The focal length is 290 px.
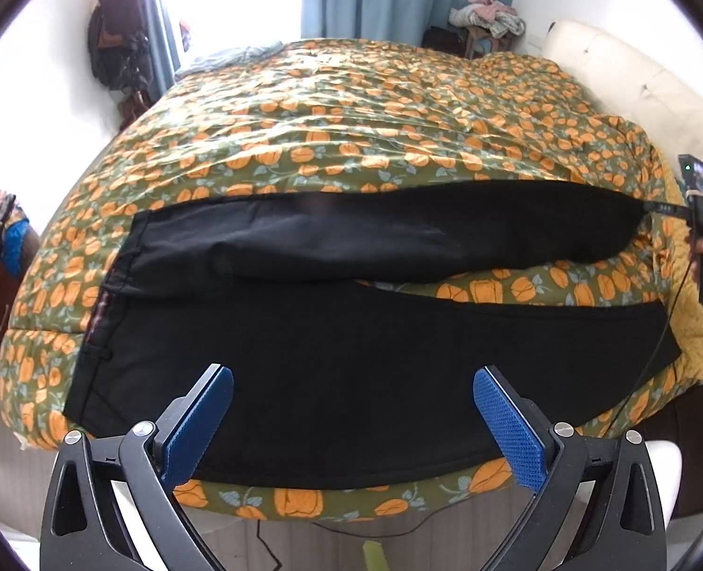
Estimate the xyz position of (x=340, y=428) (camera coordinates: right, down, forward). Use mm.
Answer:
(-10, 131, 242)

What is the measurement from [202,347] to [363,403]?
0.17m

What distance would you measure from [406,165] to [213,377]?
1.506ft

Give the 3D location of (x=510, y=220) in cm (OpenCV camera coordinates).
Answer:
(22.2, -9.1, 35.6)

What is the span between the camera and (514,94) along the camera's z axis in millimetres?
789

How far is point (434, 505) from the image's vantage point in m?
0.22

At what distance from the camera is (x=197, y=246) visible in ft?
0.98

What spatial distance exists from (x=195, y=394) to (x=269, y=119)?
26.17 inches

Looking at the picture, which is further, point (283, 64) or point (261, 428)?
point (283, 64)

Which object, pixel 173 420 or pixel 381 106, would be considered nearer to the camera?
pixel 173 420

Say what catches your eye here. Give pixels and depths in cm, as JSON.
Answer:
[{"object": "black pants", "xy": [337, 349], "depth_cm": 28.4}]

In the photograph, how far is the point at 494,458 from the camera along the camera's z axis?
8.97 inches

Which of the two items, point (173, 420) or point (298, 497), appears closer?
point (173, 420)

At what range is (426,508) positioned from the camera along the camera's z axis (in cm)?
21.6

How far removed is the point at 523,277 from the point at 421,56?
4.245ft

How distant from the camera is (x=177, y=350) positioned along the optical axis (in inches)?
10.45

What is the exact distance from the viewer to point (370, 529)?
522mm

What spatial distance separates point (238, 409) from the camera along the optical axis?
24.2 cm
